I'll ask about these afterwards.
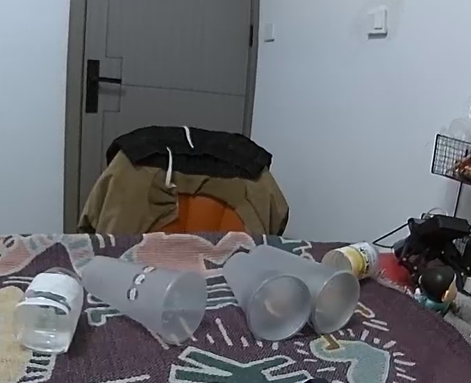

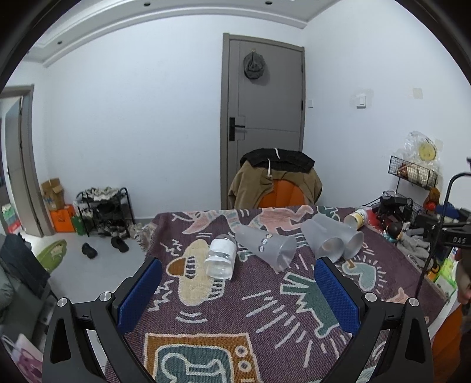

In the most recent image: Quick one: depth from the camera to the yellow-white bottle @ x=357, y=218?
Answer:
About 0.53 metres.
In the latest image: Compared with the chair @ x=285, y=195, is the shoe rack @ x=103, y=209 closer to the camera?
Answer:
No.
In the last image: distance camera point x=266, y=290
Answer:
About 0.35 metres.
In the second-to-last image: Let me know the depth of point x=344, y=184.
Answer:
About 1.51 metres.
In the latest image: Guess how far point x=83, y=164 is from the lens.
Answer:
About 1.45 metres.
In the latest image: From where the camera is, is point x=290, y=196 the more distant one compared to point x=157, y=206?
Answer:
No.
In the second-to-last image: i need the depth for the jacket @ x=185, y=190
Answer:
About 1.30 metres.
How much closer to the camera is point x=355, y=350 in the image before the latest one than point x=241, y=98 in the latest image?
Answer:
1.02 metres.
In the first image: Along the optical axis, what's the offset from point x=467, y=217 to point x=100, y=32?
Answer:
About 0.69 metres.
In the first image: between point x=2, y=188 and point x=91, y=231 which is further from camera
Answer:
Point x=2, y=188.
